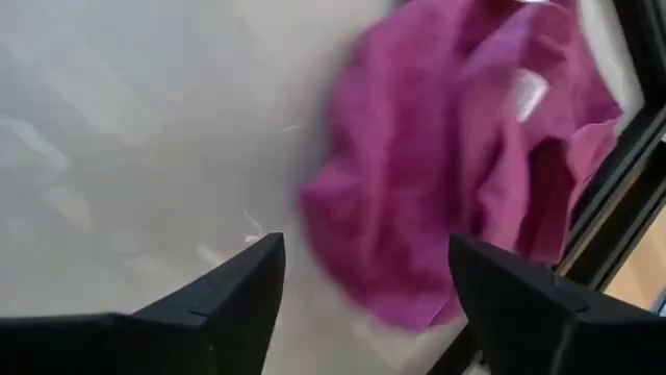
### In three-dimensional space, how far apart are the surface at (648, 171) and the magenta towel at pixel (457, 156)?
about 9.5 inches

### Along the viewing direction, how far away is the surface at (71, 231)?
about 5.7 inches

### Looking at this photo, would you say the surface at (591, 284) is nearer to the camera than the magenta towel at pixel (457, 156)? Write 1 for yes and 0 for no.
0

